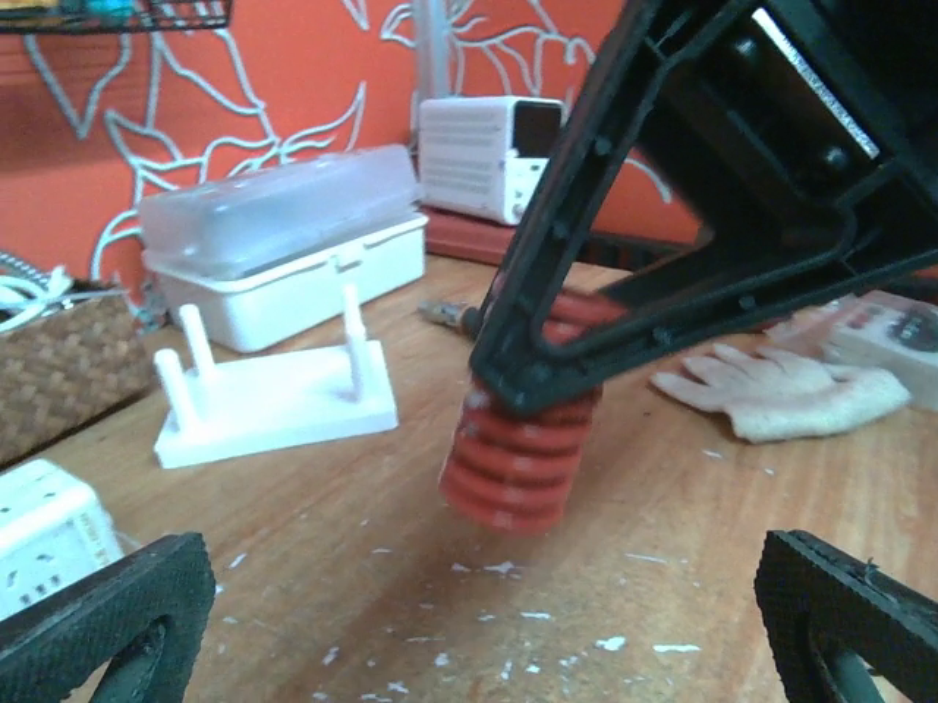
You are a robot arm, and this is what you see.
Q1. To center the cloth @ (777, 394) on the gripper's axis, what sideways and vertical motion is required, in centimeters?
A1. right: 20 / down: 12

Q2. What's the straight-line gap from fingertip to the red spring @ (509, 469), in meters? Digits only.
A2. 0.03

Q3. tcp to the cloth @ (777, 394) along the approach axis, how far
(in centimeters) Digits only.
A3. 28

